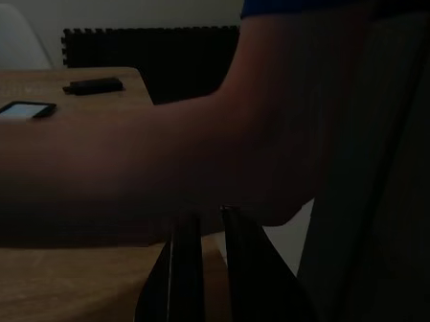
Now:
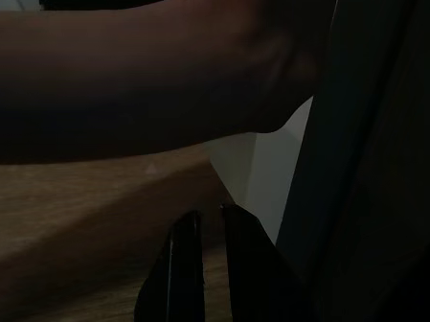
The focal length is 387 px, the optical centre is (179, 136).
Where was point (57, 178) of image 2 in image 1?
[78, 273]
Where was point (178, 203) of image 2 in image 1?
hidden
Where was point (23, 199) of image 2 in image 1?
[46, 299]
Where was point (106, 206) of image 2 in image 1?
[122, 307]
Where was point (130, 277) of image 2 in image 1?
out of view
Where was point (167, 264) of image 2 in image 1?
on the gripper
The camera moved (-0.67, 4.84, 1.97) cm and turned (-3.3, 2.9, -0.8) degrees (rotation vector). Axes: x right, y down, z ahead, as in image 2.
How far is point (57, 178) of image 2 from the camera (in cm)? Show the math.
Same point in image 1: (78, 273)
Lens distortion: small
Corrected for the turn = (78, 273) rotated by (3.3, -2.9, 0.8) degrees = (57, 249)
Disparity in y = 249 − 178 = 71 px
Pixels from centre = 249 − 136 = 113 px
Depth = (focal length × move down − pixels from centre × move ahead) / disparity = (387 × 4.84 − 113 × 1.97) / 71 = (1873.08 − 222.61) / 71 = 1650.47 / 71 = 23.2 cm
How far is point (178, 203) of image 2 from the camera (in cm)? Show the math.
Same point in image 1: hidden, so can't triangulate
Depth by eye ≈ 21.8 cm
